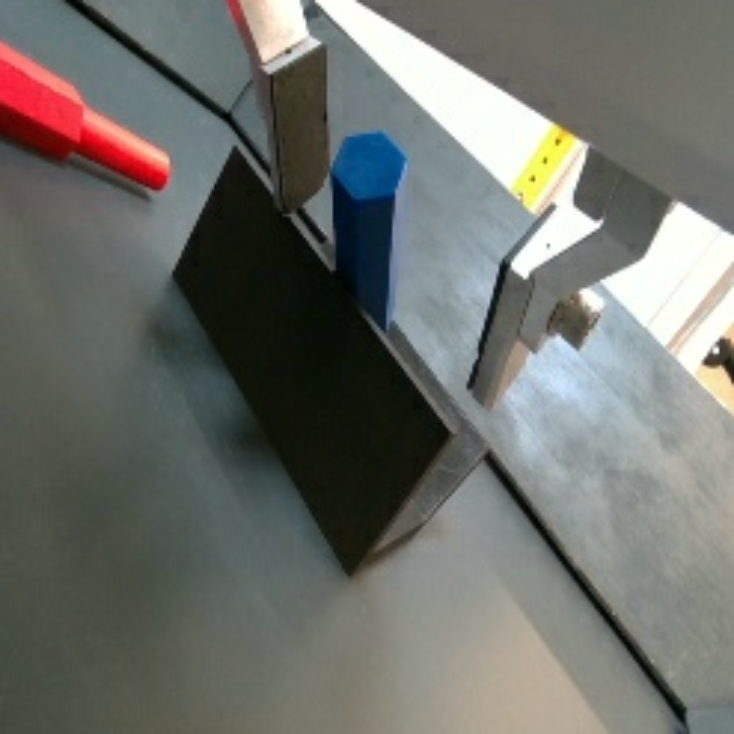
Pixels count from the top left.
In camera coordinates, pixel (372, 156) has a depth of 13.6 cm.
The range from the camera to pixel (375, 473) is 14.6 cm.
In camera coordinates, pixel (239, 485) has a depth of 13.8 cm.
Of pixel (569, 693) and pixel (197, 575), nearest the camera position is pixel (197, 575).
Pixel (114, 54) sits 35.1 cm from the camera.
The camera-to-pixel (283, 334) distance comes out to 16.5 cm.
